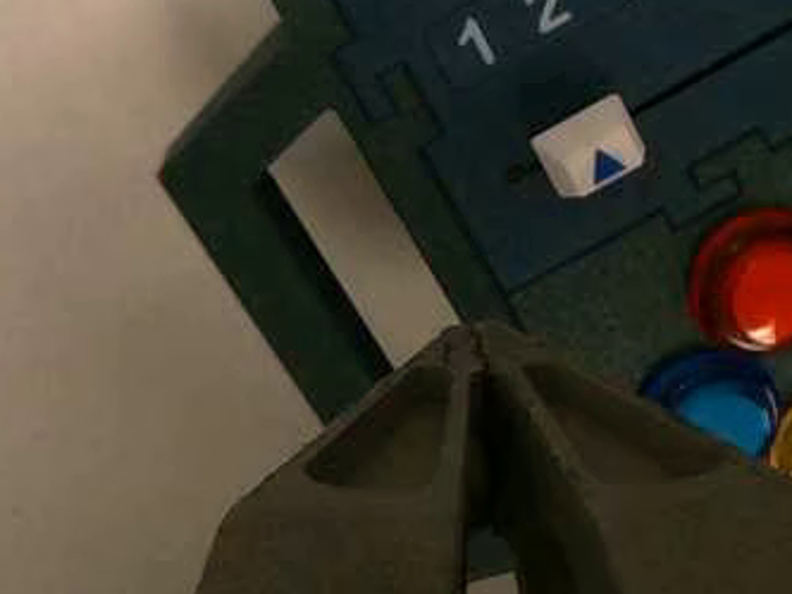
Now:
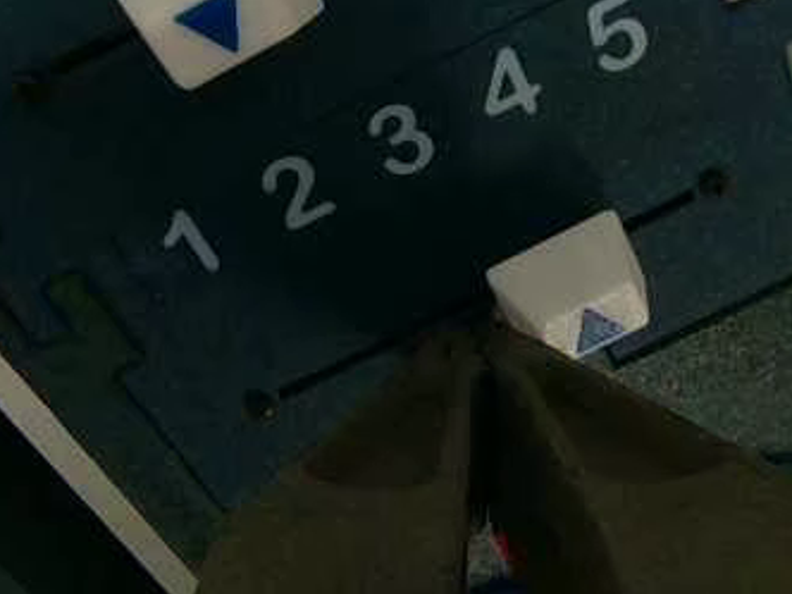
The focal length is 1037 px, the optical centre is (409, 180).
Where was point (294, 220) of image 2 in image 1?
[544, 26]
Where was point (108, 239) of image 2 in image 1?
[424, 40]
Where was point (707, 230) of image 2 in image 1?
out of view
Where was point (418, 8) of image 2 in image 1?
out of view
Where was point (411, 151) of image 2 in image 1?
out of view
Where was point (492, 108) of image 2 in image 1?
out of view
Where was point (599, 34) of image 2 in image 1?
out of view
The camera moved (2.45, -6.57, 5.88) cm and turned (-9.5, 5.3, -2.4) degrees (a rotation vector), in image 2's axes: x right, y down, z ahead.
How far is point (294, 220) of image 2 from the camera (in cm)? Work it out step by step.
Match in image 1: (544, 26)
Lens distortion: small
Without the rotation = (544, 26) rotated by (9.5, -5.3, 2.4) degrees = (461, -150)
Shift in y = -150 − 220 = -370 px
Pixels from centre = -150 − 180 = -330 px
Depth = (focal length × move down − pixels from centre × move ahead) ÷ shift = (1037 × (-6.57) − (-330) × 5.88) ÷ (-370) = (-6813.09 − (-1940.4)) ÷ (-370) = -4872.69 ÷ (-370) = 13.2 cm
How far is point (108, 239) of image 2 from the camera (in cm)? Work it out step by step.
Match in image 1: (424, 40)
Lens distortion: small
Without the rotation = (424, 40) rotated by (9.5, -5.3, 2.4) degrees = (336, -143)
Shift in y = -143 − 239 = -382 px
Pixels from centre = -143 − 180 = -323 px
Depth = (focal length × move down − pixels from centre × move ahead) ÷ shift = (1037 × (-6.57) − (-323) × 5.88) ÷ (-382) = (-6813.09 − (-1899.24)) ÷ (-382) = -4913.85 ÷ (-382) = 12.9 cm
